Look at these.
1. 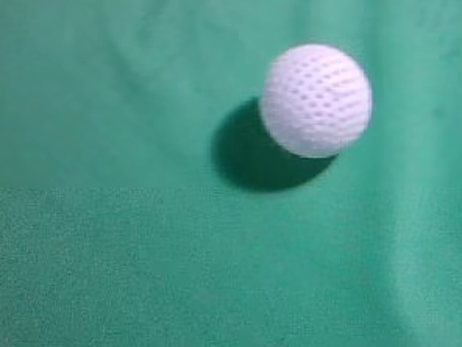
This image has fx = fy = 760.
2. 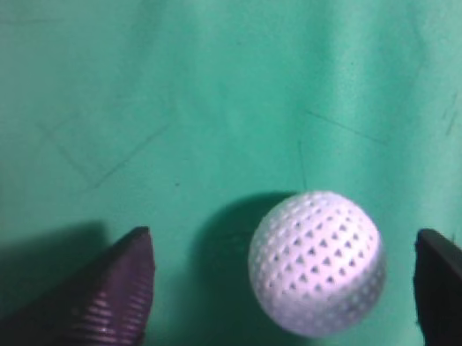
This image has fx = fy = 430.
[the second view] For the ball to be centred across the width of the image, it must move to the left.
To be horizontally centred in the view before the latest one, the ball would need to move left.
